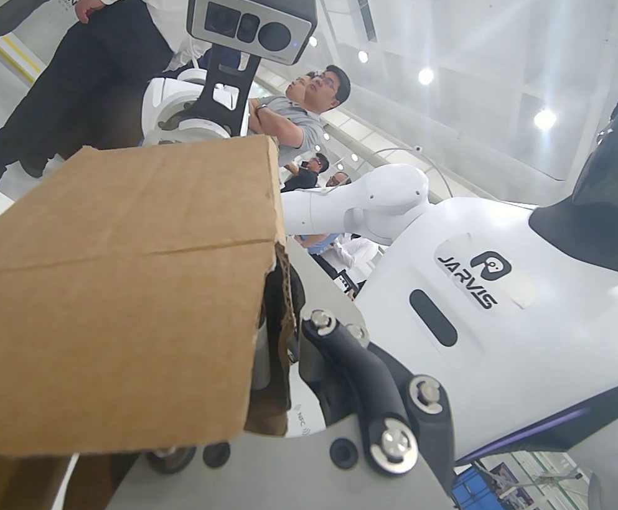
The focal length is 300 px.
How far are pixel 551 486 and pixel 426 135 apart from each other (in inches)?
244.67

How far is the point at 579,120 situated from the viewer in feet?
11.53

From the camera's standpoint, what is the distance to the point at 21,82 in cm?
183.9

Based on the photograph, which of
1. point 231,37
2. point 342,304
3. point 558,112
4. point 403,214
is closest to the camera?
point 342,304

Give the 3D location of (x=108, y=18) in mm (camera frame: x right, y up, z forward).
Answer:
(-734, 873, 954)

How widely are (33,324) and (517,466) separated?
6.94m

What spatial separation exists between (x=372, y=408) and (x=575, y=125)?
502.0 centimetres

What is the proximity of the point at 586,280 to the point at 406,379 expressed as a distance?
1.040ft

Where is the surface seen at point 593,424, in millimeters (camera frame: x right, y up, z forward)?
(254, -151, 267)

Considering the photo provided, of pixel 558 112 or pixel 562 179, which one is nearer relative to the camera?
pixel 558 112

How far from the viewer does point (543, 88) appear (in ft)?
11.78

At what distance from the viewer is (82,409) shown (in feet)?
0.16

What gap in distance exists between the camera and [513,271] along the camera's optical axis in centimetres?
29.5

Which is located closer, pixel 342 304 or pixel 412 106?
pixel 342 304

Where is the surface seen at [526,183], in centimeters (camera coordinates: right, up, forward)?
(319.0, 105.4, 446.2)

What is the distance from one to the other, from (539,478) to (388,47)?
24.558 ft

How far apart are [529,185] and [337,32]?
4117 millimetres

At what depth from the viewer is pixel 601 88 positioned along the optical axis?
3.10 m

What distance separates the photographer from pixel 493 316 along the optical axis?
0.28m

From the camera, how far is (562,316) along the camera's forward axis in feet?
0.89

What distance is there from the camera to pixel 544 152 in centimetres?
406.2

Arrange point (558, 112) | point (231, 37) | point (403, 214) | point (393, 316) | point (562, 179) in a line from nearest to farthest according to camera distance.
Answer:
1. point (231, 37)
2. point (393, 316)
3. point (403, 214)
4. point (558, 112)
5. point (562, 179)

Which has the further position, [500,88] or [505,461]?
[505,461]
